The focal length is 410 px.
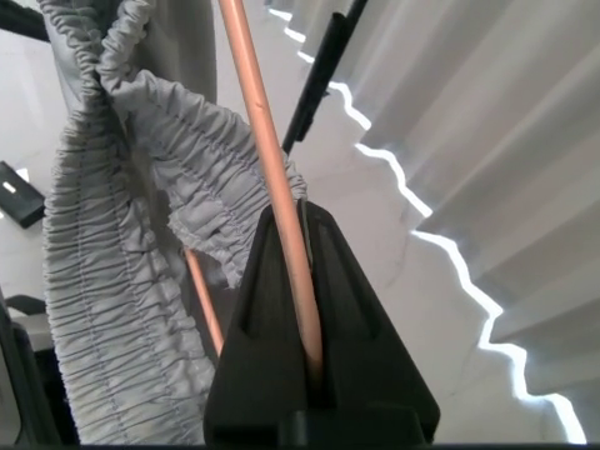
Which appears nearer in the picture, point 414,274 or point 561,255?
point 561,255

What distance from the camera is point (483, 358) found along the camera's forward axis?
1.31m

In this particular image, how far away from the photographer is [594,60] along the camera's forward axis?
0.96 m

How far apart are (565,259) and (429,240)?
0.41 m

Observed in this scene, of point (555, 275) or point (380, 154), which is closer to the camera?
point (555, 275)

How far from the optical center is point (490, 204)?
1.30m

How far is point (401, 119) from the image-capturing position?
149.3cm

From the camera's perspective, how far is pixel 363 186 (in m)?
1.52

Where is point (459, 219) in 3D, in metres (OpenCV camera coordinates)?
(0.526, -0.020, 1.400)

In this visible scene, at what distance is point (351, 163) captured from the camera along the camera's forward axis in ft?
5.12

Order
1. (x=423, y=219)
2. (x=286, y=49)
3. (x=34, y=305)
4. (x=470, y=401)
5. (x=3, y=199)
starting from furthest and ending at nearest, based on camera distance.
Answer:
(x=286, y=49)
(x=423, y=219)
(x=470, y=401)
(x=3, y=199)
(x=34, y=305)

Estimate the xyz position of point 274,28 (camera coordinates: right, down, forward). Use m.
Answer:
(-0.121, -0.903, 1.835)

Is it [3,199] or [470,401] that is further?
[470,401]

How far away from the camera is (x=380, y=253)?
139.1cm

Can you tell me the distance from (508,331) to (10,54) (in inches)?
73.75

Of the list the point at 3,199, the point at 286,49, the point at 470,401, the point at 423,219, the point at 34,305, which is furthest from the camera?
the point at 286,49

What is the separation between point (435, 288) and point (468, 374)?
0.28 metres

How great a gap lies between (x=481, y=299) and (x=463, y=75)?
721mm

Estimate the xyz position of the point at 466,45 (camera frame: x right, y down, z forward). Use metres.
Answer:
(0.482, -0.524, 1.217)

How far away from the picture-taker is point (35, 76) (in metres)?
1.27

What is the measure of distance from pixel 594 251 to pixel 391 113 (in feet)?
2.45

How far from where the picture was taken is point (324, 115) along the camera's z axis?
164.8cm

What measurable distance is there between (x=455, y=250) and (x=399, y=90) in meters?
0.59
